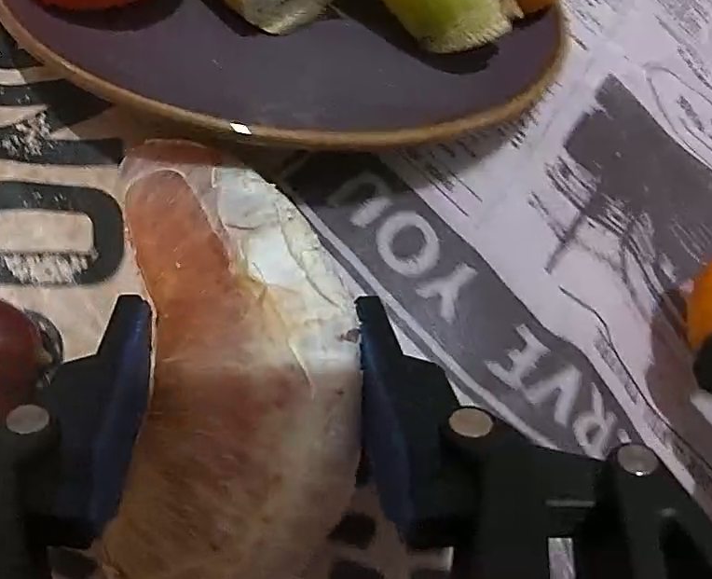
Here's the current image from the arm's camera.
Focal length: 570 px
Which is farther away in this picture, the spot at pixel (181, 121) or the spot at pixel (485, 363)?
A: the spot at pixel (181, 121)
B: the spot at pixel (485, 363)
B
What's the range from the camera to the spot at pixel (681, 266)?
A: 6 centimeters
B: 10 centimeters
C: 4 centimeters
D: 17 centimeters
D
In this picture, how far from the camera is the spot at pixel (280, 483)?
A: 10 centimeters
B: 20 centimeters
A
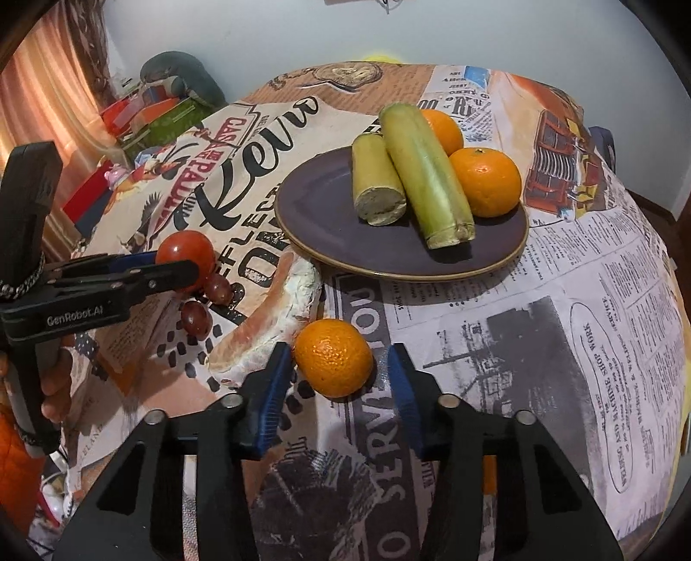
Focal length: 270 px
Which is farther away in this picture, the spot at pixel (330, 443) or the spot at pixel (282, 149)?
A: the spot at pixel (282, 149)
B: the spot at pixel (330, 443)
A
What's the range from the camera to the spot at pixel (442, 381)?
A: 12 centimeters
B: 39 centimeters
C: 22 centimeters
A
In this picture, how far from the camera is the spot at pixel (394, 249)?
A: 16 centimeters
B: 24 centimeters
A
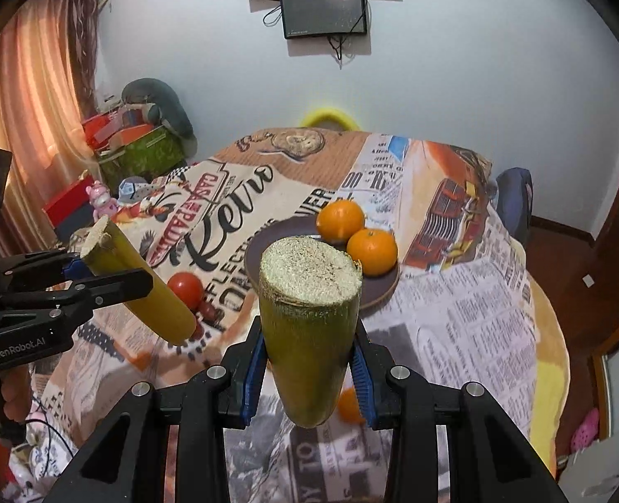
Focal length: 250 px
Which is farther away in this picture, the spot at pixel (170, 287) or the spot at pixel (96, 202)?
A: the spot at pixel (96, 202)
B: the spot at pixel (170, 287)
A
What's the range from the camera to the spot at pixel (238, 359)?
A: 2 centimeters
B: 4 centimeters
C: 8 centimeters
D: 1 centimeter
C
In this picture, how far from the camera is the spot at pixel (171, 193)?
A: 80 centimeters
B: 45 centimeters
B
